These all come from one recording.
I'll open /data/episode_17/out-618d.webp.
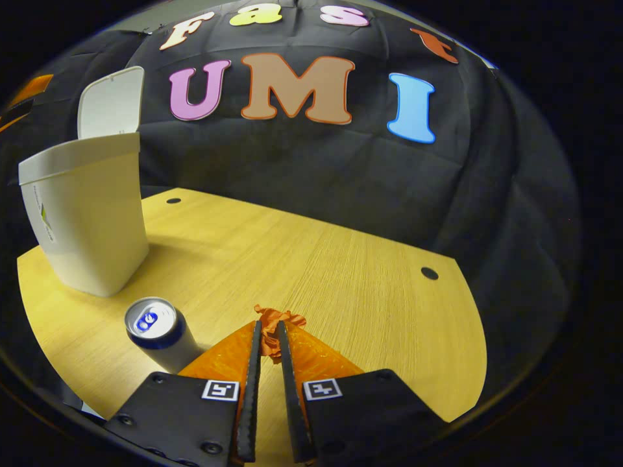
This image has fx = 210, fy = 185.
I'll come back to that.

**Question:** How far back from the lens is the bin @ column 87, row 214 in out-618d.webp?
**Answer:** about 144 mm

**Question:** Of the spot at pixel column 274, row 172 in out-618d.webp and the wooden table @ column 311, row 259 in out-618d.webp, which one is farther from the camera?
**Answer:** the spot at pixel column 274, row 172 in out-618d.webp

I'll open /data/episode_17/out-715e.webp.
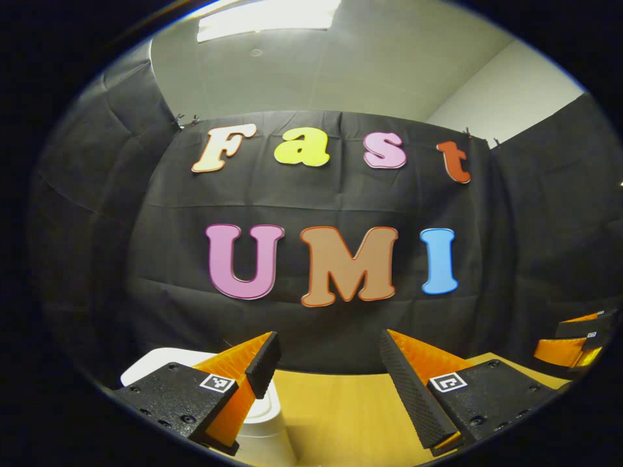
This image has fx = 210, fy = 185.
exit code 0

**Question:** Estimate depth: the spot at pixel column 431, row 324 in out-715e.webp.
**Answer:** about 590 mm

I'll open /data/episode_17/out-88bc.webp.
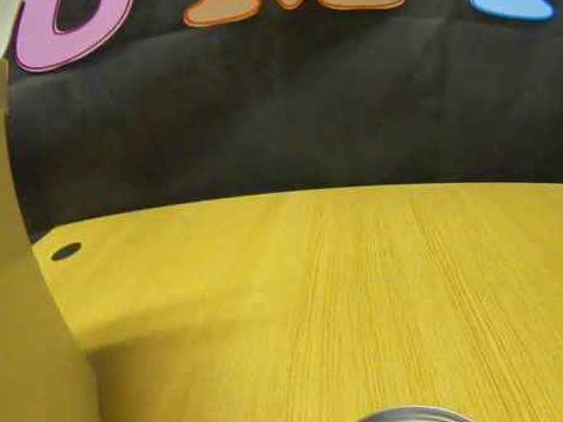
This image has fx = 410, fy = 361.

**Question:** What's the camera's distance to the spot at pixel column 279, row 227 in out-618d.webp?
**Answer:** about 514 mm

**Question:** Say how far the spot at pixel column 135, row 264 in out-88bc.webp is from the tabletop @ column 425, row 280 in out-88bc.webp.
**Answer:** about 356 mm

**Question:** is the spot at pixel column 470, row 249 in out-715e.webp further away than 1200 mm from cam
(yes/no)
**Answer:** no

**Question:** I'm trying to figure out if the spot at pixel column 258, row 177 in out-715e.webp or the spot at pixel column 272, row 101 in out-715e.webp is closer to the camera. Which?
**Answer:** the spot at pixel column 258, row 177 in out-715e.webp

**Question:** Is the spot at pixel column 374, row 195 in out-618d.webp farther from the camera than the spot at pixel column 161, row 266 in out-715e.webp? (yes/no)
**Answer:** no

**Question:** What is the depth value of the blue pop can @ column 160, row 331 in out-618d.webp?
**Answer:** about 109 mm

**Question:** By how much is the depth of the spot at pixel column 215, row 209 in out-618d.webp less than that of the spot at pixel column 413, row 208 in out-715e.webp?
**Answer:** 141 mm

